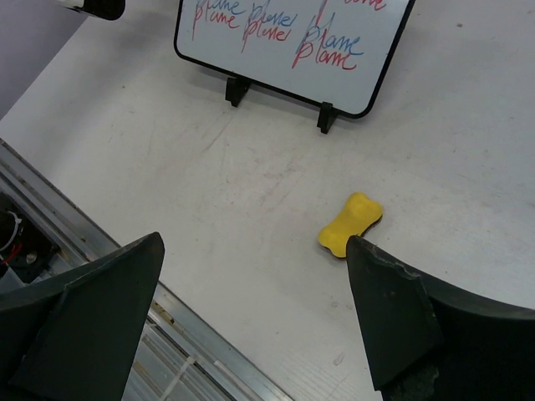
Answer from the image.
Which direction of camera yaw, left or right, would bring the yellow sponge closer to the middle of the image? right
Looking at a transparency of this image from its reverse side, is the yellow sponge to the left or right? left
